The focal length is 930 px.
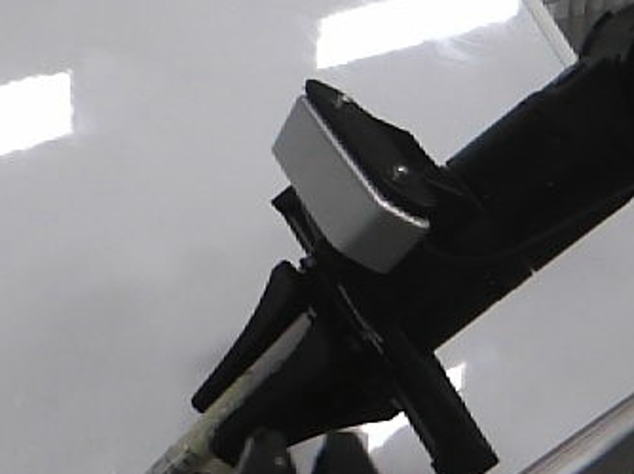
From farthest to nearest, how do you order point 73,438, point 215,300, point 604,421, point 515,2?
point 515,2
point 604,421
point 215,300
point 73,438

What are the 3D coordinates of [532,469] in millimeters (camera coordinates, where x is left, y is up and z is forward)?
(-123, -133, 538)

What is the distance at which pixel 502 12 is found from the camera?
72.8cm

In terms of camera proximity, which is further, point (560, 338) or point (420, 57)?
point (420, 57)

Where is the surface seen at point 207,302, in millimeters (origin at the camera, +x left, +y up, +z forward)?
(55, -33, 470)

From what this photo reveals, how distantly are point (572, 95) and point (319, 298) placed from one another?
0.397ft

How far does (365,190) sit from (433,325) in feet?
0.268

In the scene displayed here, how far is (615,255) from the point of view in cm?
67.1

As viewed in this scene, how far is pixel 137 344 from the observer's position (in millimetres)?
439

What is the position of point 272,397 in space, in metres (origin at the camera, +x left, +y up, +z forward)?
(0.017, -0.062, 0.363)

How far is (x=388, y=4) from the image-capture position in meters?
0.657

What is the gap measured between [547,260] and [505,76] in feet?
1.186

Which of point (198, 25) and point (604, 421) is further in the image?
point (604, 421)

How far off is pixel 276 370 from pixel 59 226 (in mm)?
144

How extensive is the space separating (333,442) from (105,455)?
0.322m

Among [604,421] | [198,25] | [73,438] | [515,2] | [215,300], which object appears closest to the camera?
[73,438]

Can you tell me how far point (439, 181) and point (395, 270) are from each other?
3.6 centimetres

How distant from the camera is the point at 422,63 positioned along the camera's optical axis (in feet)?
2.129

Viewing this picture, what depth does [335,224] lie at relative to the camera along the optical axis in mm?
302

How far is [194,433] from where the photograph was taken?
37.9 cm

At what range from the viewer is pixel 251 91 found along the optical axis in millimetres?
551

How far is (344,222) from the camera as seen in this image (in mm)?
300
